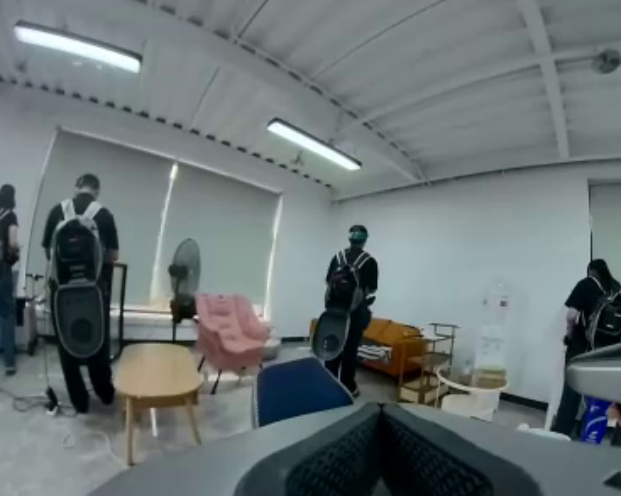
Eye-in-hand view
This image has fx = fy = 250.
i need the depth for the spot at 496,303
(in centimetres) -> 201.3 cm
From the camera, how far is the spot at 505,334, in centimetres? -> 189.6 cm
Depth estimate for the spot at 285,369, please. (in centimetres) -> 83.1 cm
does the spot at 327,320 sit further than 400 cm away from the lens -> No
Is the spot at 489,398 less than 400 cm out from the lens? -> Yes
